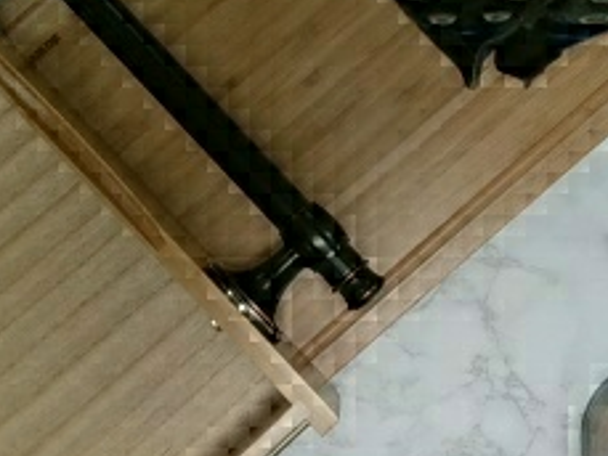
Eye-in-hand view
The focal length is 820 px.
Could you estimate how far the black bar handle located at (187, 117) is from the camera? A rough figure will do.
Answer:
About 425 mm.
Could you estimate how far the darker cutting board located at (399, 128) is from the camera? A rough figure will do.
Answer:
About 479 mm.
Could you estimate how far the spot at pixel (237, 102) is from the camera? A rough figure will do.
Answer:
About 485 mm.
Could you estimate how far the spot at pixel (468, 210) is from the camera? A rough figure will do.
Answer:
About 476 mm.
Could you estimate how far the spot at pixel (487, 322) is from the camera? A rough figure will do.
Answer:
About 487 mm.
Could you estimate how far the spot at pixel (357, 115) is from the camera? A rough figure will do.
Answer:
About 481 mm.
